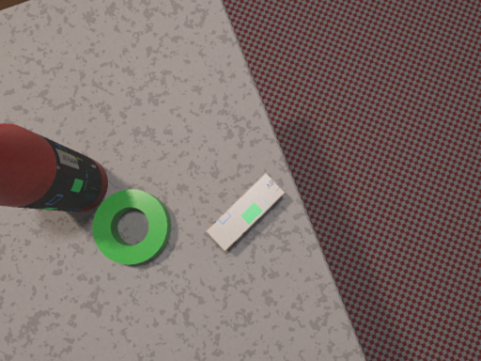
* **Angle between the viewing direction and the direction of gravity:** 7°
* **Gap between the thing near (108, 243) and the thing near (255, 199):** 3 centimetres
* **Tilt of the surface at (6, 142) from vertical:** 21°
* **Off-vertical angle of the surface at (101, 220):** 90°
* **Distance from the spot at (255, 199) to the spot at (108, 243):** 13 centimetres
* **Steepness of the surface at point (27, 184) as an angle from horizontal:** 69°
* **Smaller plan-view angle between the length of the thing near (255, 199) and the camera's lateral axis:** 44°
